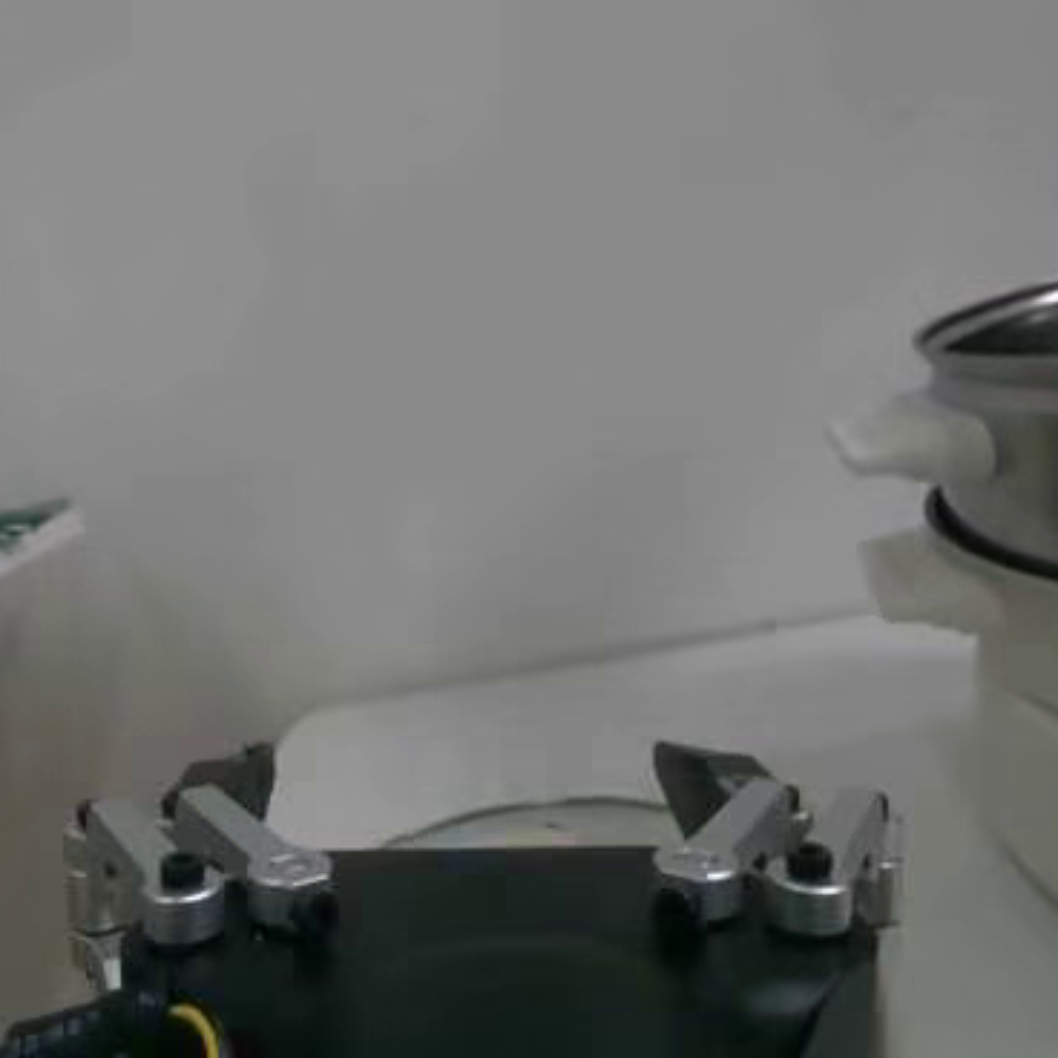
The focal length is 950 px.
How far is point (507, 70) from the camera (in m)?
0.634
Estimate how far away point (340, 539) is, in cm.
73.9
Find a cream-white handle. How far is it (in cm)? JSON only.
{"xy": [915, 438], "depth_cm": 34.2}
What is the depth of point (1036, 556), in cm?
32.3
